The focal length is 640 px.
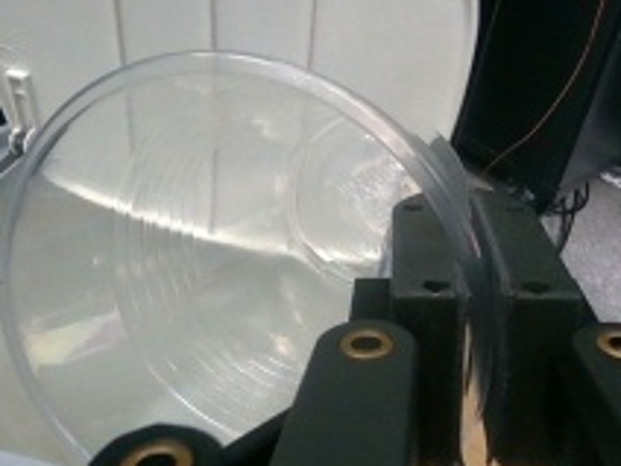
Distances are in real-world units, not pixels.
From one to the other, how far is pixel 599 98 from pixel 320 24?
148.4 cm

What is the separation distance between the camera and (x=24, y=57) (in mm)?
236

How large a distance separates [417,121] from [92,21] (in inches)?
4.43

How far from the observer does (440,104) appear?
19.7 cm

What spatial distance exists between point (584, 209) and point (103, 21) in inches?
70.00

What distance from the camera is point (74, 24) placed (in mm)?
222

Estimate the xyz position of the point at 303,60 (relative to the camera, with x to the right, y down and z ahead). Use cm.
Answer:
(-0.2, -5.6, 20.6)

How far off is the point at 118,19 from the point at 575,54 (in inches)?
53.18

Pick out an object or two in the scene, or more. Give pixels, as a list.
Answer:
- clear plastic cup (215, 262)

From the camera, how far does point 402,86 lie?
199 mm

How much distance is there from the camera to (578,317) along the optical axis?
0.244 feet

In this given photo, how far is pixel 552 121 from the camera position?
1.524 metres

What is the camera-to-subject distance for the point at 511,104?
1531 mm

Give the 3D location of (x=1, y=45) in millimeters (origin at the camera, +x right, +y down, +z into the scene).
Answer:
(-106, -65, 234)

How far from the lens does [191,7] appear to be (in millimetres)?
206
